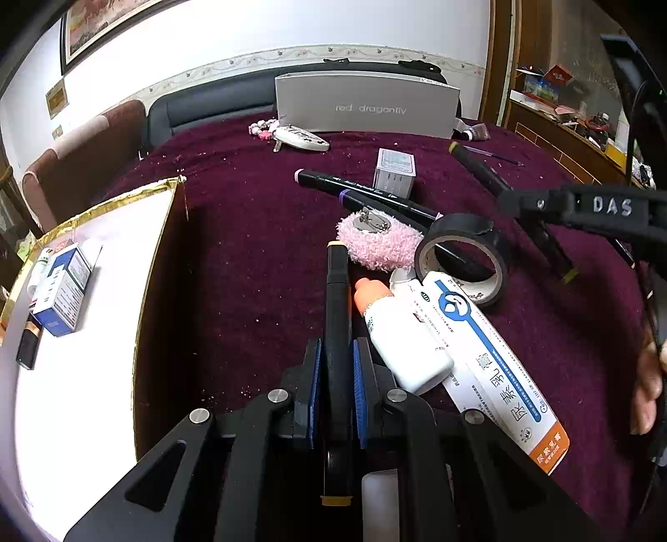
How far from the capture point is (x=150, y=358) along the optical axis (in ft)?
0.318

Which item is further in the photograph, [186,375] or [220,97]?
[220,97]

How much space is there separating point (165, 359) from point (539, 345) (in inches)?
9.24

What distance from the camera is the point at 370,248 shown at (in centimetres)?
15.0

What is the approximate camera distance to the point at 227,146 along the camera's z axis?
13.42 inches

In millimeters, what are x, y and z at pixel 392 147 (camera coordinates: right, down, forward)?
(81, -189, 318)

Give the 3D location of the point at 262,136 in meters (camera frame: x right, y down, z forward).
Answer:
(-0.114, -0.230, 0.345)

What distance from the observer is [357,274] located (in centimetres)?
15.5

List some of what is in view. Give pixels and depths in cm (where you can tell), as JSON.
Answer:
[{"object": "blue-and-white carton", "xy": [63, 288]}, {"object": "orange-tipped marker", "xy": [337, 317], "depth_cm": 12.5}]

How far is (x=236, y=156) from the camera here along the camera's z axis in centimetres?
30.9

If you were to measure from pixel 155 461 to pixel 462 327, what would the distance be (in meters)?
0.137

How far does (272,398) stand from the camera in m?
0.077

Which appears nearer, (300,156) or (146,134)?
(300,156)

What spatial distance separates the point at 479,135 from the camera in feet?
1.230

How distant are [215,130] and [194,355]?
0.485m

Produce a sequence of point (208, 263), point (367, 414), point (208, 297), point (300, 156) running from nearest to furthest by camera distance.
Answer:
point (367, 414)
point (208, 297)
point (208, 263)
point (300, 156)

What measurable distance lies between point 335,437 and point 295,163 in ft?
0.942

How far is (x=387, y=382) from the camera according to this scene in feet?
0.286
